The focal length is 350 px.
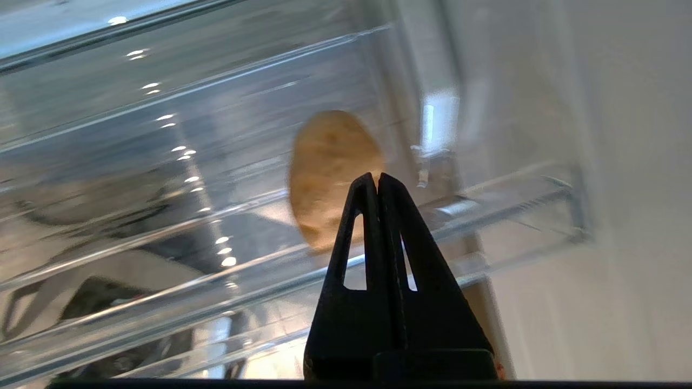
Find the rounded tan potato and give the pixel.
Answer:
(329, 178)

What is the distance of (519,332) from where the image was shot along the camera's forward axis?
0.28 metres

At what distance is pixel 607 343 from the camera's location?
0.20 metres

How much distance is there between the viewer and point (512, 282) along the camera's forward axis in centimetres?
27.1
